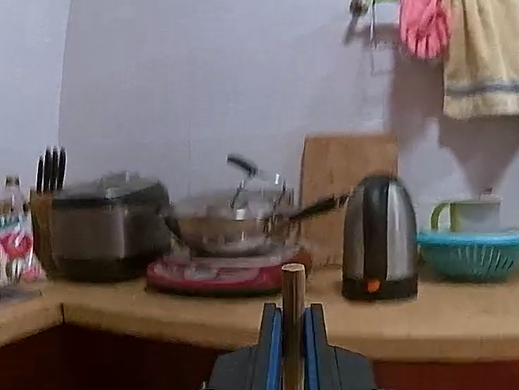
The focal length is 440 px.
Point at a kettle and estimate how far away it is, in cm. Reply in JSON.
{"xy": [378, 242], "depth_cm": 74.4}
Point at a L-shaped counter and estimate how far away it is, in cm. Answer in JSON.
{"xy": [470, 320], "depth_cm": 62.5}
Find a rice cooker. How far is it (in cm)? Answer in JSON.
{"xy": [110, 228], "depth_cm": 89.8}
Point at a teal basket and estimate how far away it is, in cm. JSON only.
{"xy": [477, 250], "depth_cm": 82.2}
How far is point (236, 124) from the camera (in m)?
1.256
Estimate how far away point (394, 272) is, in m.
0.751
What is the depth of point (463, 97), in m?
1.017
